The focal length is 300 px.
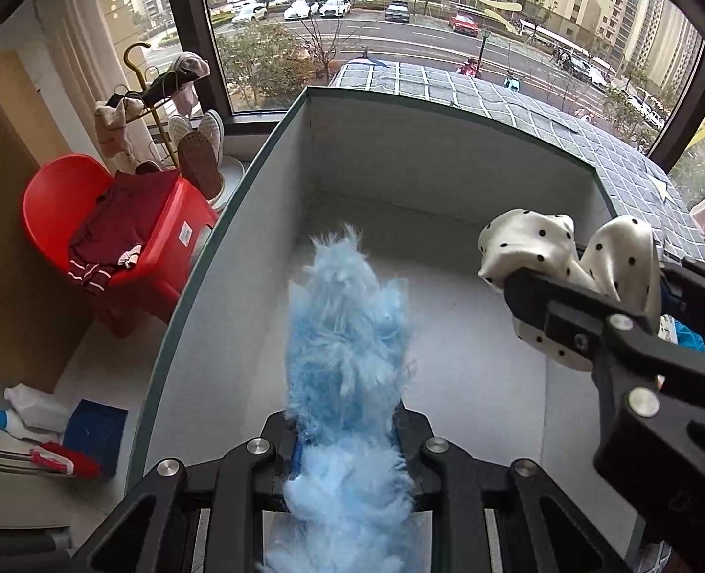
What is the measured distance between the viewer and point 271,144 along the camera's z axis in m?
0.132

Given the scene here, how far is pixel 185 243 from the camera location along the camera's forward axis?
623 millimetres

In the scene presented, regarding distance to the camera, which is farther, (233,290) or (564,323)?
(233,290)

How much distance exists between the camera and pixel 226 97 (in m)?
0.892

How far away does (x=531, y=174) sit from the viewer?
0.172 metres

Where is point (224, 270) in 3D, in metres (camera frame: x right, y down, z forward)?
(-0.050, -0.007, 0.111)

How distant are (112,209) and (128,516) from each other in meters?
0.786

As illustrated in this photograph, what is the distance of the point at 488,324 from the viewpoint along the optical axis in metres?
0.191

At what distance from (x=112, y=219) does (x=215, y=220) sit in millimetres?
296

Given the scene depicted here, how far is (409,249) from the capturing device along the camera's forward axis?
0.706 ft

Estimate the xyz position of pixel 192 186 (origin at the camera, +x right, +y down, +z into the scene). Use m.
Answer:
(-0.395, -0.257, 0.649)

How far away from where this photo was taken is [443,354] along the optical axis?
7.12 inches

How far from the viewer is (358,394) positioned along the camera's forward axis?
0.078 metres

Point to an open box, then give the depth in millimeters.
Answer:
[451,175], 195 millimeters

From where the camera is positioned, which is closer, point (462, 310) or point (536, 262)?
point (536, 262)

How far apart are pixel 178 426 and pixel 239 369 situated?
56 mm

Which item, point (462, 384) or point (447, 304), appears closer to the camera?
point (462, 384)

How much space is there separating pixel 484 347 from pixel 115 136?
934 millimetres
